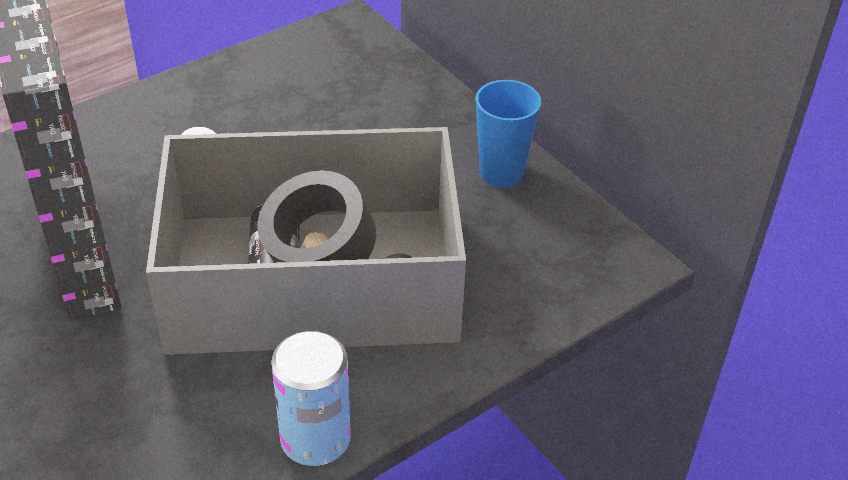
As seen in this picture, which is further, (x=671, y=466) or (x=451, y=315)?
(x=671, y=466)

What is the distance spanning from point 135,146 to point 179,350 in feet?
1.105

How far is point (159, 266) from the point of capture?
3.609ft

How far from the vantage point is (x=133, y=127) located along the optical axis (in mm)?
1398

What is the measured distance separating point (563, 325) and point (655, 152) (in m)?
0.281

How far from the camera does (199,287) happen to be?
108.0cm

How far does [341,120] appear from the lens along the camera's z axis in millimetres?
1417

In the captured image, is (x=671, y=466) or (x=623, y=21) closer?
(x=623, y=21)

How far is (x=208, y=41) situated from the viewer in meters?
2.735

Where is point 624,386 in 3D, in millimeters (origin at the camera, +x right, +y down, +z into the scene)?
(284, 208, 1615)

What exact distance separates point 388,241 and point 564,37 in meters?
0.355

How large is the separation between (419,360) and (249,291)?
0.614ft

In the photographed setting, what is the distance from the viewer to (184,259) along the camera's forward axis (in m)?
1.236

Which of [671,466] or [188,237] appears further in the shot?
[671,466]

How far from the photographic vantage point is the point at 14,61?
1002 millimetres

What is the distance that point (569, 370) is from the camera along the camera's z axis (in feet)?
5.657

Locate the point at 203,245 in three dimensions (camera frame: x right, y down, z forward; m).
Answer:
(-0.243, 0.006, 1.252)

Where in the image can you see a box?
[54, 157]
